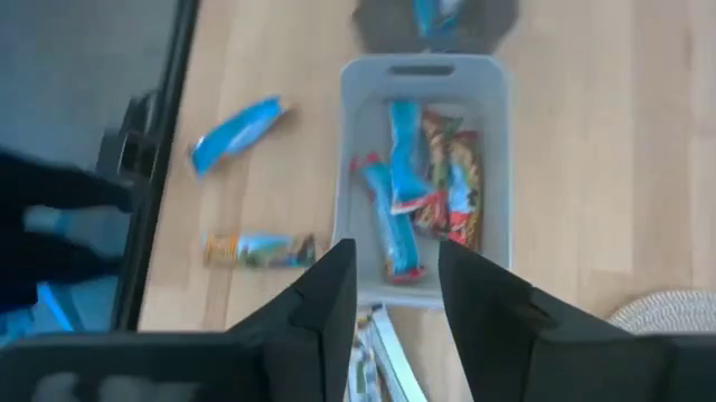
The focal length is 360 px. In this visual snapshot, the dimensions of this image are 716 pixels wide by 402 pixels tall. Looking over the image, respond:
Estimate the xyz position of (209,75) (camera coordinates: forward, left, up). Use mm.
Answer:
(405, 167, 141)

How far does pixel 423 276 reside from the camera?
0.33 metres

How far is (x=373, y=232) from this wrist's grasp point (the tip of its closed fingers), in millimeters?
245

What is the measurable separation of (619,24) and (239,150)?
1.330 ft

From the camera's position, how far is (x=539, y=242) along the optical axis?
1.108 ft

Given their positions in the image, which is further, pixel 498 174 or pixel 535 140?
pixel 535 140

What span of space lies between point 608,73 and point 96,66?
1.50 m

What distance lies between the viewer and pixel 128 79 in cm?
121.8

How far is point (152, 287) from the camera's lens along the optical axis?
36.8 centimetres

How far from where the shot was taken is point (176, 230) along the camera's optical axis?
14.83 inches

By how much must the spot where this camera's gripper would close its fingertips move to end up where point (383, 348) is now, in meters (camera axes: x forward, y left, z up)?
(0.212, -0.011, -0.113)

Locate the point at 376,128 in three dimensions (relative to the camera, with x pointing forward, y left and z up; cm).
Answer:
(37.0, -1.8, 7.3)

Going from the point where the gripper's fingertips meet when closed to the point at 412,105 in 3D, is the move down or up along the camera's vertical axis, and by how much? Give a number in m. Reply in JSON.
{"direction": "up", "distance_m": 0.110}

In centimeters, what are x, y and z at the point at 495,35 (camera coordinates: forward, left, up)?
(29.6, -11.1, 13.6)

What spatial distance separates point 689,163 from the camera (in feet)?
1.10

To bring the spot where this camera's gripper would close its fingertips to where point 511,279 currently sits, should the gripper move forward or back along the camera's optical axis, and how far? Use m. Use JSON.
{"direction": "back", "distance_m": 0.031}

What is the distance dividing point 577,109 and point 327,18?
0.28m

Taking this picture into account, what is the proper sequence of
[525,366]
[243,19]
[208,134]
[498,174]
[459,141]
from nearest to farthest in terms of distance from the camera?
[525,366] < [498,174] < [459,141] < [208,134] < [243,19]

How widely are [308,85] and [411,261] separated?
8.44 inches

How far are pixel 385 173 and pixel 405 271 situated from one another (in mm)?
91

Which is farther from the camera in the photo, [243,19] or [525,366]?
[243,19]

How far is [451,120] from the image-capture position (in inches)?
13.25

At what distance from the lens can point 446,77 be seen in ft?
1.04

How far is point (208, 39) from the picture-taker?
1.354 feet

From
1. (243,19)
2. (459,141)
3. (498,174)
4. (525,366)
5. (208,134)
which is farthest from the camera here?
(243,19)

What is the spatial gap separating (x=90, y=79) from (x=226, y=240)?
128.7 cm
